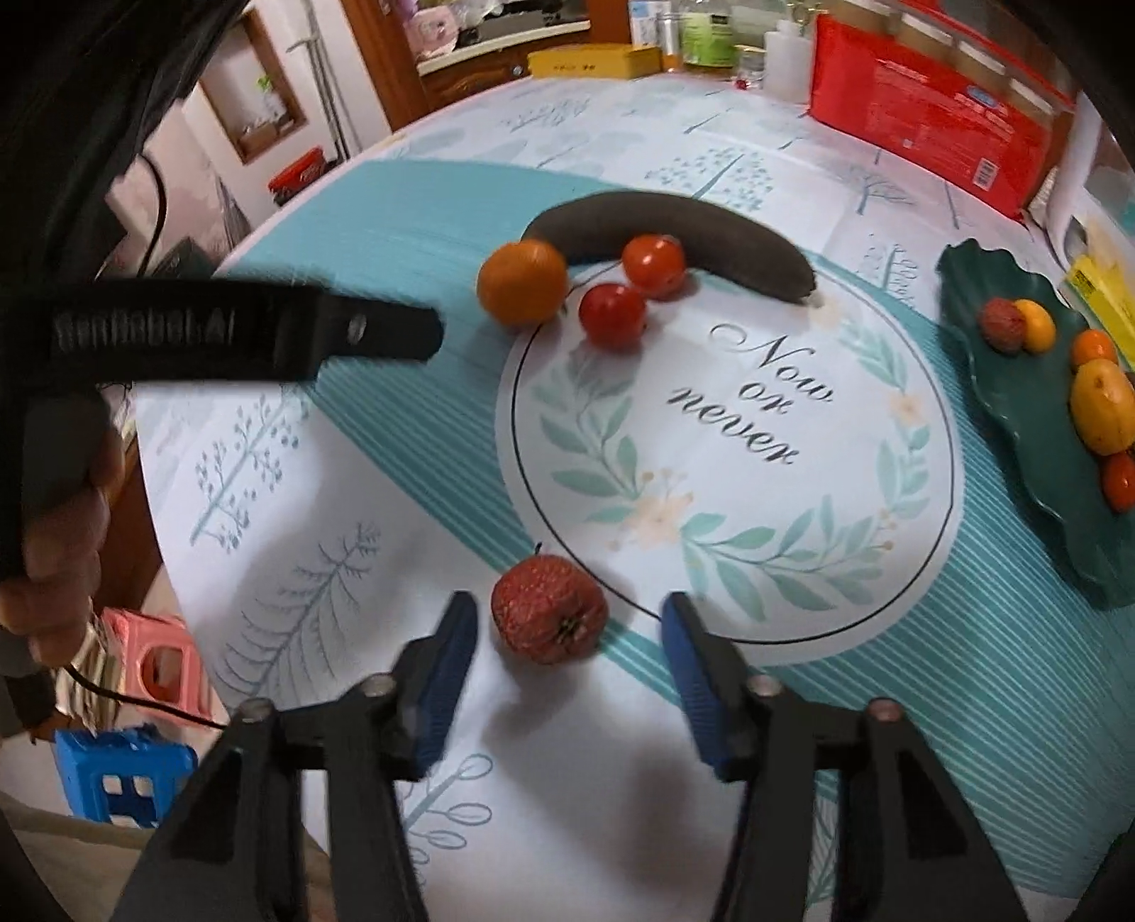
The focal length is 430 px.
The breadth of the rough-skinned red fruit is about 32 mm.
As the crow flies, the tabletop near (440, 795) to the rough-skinned red fruit near (548, 618) is 76 mm.
Between the tabletop and the blackened banana, the one more in the foreground is the tabletop.
The printed round mat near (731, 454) sits 145 mm from the camera.
